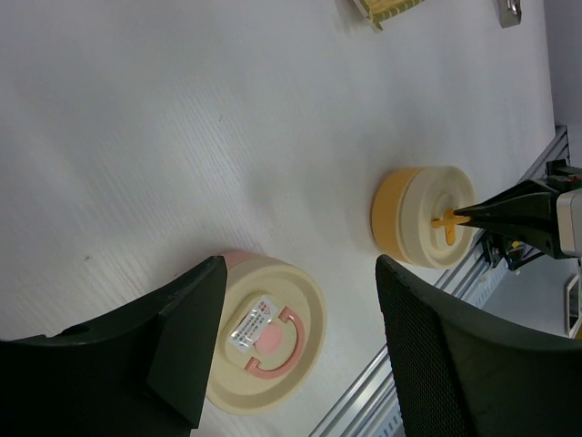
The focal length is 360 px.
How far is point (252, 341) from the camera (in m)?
0.256
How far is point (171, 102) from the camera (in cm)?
26.5
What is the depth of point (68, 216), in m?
0.234
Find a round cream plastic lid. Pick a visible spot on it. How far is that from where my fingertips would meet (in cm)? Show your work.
Where the fingertips would meet: pixel (297, 264), depth ≈ 14.9 cm
Round cream plastic lid: pixel (249, 381), depth ≈ 26.3 cm
Forward = object depth - fingertip depth = 26.3 - 14.9 = 11.4 cm
Right of the fingertips ≈ -3.5 cm
Down from the fingertips ≈ 10.2 cm
Total distance = √(forward² + right² + down²) = √(11.4² + (-3.5)² + 10.2²) = 15.7 cm
